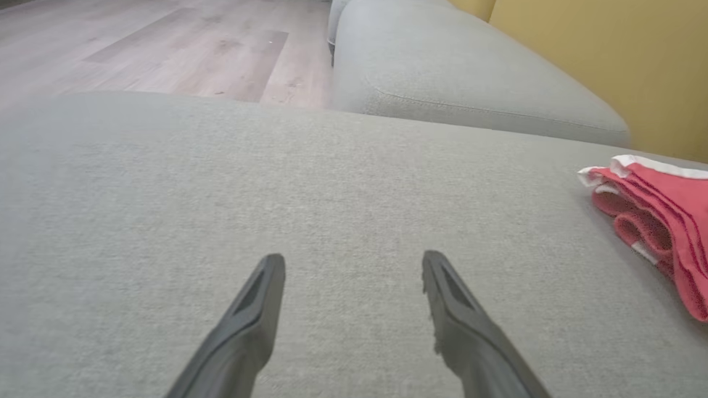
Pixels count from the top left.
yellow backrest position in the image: (651, 51)
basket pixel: No basket in view
